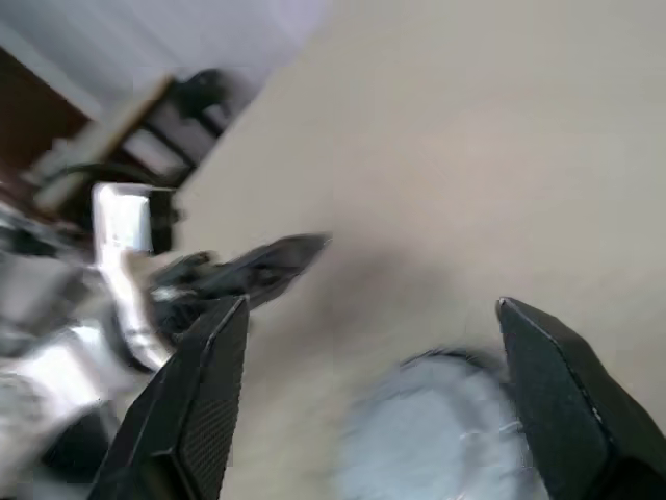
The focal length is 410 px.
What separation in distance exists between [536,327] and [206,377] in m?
0.066

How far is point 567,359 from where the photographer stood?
7.4 centimetres

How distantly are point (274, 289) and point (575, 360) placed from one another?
0.177 metres

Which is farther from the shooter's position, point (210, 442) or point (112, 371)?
point (112, 371)

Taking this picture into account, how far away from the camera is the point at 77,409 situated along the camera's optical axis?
257 millimetres

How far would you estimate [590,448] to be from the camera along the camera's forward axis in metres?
0.066

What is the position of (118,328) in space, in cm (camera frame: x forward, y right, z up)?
(24.5, -12.7, -4.9)

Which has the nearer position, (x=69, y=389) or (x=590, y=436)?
(x=590, y=436)

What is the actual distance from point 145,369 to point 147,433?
215mm

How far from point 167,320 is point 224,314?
161 millimetres

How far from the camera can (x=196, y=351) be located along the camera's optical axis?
0.077m

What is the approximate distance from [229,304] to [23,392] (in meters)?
0.239

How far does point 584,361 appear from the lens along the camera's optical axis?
7.4 centimetres

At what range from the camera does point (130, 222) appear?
0.763ft

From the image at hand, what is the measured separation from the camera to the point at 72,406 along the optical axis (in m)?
0.256

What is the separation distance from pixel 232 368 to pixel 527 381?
0.208 feet

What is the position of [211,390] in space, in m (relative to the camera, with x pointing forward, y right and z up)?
(0.074, -0.021, -0.026)

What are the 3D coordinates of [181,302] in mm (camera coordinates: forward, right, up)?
(230, -83, -31)

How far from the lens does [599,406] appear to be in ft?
0.216

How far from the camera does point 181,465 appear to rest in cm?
6.1
